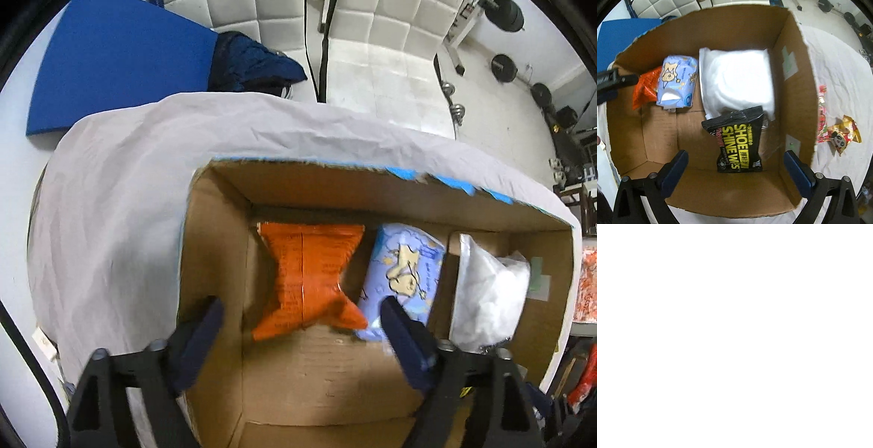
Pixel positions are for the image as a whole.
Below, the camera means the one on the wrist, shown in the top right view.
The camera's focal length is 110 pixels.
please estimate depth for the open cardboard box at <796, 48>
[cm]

About 10.7 cm from the camera.

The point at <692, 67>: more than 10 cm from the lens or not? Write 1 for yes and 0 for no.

1

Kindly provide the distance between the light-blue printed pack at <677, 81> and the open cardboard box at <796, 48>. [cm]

They're about 18.2 cm apart.

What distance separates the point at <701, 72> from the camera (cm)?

About 16.1 cm.

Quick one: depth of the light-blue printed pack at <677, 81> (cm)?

Estimated at 17.0 cm.

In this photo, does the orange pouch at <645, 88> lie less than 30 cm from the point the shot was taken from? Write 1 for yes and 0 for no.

1

